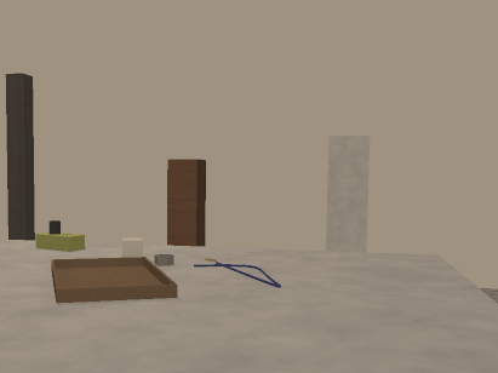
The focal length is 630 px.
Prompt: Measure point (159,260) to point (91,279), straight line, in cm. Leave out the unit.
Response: 15.1

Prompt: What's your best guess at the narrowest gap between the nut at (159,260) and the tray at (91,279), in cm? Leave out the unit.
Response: 2.3

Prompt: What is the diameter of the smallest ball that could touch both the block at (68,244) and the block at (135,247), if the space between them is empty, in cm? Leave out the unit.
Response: 11.2

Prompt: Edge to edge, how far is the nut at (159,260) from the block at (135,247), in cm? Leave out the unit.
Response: 3.7

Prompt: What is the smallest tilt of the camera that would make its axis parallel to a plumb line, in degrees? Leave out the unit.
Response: 88

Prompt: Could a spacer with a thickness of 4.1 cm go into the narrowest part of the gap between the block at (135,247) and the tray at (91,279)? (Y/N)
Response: Y

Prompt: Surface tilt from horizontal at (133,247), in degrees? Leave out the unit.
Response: 90

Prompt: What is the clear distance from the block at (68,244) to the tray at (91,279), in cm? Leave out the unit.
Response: 18.0

